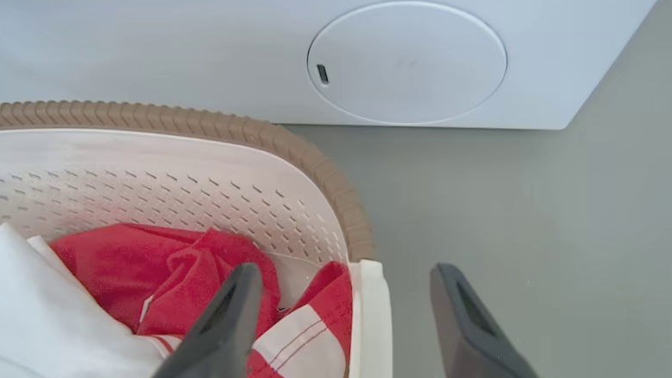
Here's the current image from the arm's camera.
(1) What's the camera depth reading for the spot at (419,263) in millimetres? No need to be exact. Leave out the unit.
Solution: 288
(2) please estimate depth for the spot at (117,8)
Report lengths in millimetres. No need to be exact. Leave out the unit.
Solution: 206
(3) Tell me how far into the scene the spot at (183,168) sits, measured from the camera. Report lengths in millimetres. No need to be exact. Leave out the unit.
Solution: 205
